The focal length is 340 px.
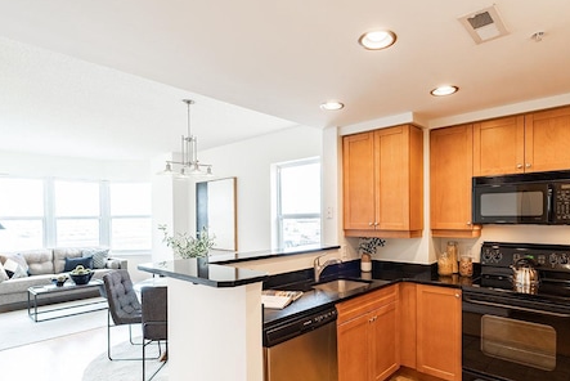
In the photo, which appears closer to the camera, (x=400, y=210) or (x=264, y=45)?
(x=264, y=45)

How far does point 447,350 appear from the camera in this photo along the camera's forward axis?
257 centimetres

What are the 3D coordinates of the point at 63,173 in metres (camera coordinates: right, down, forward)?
(-4.42, -0.29, 7.42)

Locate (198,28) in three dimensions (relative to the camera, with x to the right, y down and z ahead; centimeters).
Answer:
(-40, -77, 178)

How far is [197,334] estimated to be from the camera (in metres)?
1.99

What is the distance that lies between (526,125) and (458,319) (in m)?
1.69

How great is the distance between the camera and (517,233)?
2.82m

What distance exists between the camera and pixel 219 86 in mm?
2488

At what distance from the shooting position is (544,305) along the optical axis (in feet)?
6.87

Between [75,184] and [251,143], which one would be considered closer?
[251,143]

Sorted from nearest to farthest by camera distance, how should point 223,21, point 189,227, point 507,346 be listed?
point 223,21 → point 507,346 → point 189,227

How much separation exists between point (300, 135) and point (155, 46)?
2891 millimetres

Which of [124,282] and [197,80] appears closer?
[197,80]

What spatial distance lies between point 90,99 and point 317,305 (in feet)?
10.9

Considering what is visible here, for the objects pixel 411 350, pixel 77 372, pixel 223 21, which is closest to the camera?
pixel 223 21

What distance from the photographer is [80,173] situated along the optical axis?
7.59 metres

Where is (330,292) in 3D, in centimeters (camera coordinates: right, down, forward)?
(36, 80, 252)

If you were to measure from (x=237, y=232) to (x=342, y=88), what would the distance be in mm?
3623

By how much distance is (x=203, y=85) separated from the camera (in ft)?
8.11

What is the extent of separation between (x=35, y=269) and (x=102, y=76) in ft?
16.2

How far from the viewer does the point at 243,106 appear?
2.90m

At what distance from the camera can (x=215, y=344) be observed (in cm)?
185

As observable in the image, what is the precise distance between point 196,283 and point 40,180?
6864 mm
